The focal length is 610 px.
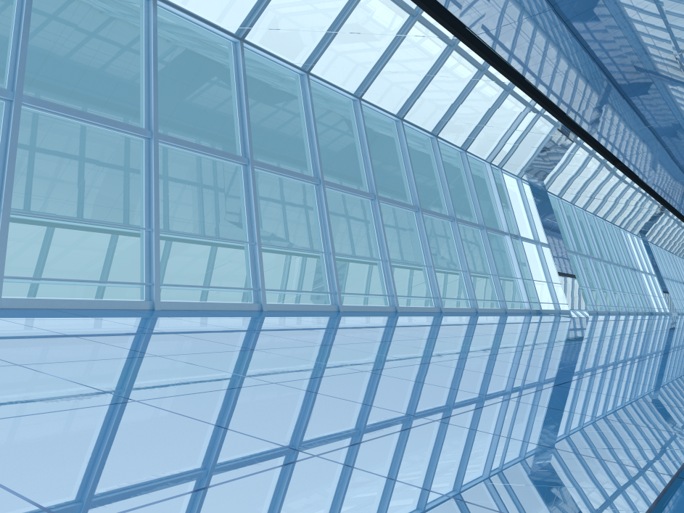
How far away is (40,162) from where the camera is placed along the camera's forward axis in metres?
55.7

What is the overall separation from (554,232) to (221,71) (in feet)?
124

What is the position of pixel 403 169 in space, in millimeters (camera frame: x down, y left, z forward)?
(-5471, -4030, 40402)

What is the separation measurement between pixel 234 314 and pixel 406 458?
6.13 meters

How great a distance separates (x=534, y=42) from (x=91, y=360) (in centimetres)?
625

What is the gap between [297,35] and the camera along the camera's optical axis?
9259mm

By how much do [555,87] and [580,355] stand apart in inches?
158

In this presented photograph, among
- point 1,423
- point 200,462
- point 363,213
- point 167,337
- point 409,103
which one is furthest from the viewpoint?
point 363,213

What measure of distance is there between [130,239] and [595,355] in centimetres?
4997

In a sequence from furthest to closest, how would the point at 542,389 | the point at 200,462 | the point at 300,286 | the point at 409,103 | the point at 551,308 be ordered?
the point at 300,286
the point at 551,308
the point at 409,103
the point at 542,389
the point at 200,462

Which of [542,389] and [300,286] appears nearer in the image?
[542,389]

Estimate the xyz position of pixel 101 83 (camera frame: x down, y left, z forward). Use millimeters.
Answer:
(-15380, 22361, 54804)

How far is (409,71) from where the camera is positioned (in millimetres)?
9876

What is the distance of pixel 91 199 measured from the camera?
54.7 metres

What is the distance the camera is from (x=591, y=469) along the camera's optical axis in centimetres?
273

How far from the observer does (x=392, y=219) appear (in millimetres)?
39249

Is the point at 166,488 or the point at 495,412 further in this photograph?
the point at 495,412

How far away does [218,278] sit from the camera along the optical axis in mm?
48673

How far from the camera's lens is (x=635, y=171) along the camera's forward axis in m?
15.2

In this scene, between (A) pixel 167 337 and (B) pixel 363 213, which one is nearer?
(A) pixel 167 337

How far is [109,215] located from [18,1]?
4956 centimetres

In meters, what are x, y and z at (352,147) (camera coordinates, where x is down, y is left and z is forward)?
(-7.35, -0.72, 43.06)

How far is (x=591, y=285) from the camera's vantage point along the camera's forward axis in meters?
46.4
